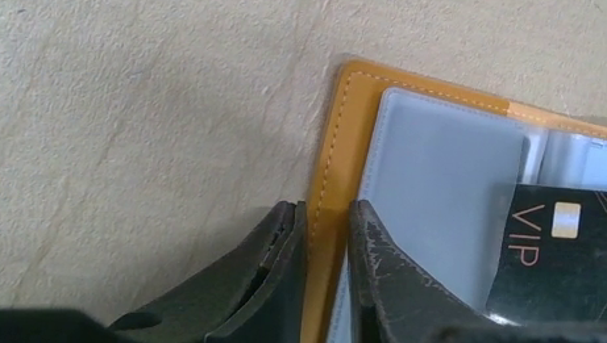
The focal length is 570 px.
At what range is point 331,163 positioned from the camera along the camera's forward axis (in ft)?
0.506

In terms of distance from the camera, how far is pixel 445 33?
0.161 metres

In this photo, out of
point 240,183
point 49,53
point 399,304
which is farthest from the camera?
point 240,183

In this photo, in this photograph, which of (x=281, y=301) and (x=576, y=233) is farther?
(x=576, y=233)

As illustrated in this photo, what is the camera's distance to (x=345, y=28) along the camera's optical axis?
0.151 metres

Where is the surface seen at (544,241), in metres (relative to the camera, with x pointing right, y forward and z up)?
(0.075, 0.172, -0.022)

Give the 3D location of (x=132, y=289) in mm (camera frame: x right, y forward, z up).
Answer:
(-41, 145, -28)

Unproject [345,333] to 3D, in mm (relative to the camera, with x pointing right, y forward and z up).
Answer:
(12, 162, -45)

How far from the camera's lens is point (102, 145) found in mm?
136

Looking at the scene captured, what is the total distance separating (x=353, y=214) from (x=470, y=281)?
0.060 metres

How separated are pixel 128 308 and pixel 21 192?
0.037 metres

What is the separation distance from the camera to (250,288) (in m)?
0.090

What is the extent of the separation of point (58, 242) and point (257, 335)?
8.0 cm

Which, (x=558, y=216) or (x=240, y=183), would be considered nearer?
(x=240, y=183)

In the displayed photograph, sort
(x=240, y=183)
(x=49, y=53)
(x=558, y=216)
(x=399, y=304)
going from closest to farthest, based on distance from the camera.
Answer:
(x=399, y=304) → (x=49, y=53) → (x=240, y=183) → (x=558, y=216)

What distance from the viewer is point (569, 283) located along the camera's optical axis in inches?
6.85

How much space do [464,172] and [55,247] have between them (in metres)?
0.109

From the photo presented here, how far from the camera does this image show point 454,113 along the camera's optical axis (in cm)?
16.2

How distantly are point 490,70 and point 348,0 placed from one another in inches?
2.04

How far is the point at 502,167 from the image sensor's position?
16.9 cm

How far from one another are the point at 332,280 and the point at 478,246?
1.84 inches

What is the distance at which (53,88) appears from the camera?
0.130m

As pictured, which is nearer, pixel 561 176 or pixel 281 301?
pixel 281 301
